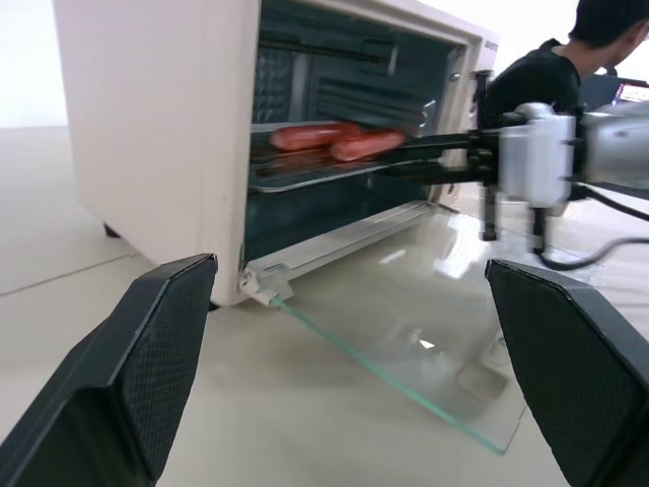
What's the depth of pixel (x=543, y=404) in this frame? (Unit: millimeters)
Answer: I'd say 77 millimeters.
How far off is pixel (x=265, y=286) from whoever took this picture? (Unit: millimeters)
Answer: Pixel (x=265, y=286) sits about 232 millimeters away.
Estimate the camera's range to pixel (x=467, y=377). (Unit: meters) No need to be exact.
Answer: Estimated at 0.24 meters.
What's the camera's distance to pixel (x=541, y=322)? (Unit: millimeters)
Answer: It's 78 millimeters away.
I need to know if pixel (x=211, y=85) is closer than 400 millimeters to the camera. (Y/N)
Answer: Y.
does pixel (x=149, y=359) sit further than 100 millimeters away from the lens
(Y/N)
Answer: N.
